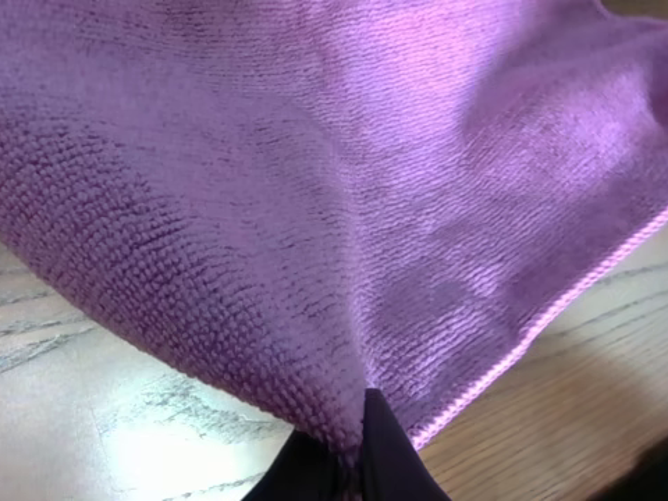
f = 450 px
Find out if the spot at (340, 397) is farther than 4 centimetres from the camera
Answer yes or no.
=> yes
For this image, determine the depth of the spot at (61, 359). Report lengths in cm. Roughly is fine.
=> Estimated at 15 centimetres.
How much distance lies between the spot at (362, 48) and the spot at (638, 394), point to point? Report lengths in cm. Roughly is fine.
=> ~28 centimetres
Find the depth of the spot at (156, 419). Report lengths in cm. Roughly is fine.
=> The spot at (156, 419) sits about 17 centimetres away.
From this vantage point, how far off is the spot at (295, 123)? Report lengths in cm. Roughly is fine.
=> Its depth is about 16 centimetres.
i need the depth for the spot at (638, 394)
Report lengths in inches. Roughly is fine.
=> It's roughly 12 inches from the lens.
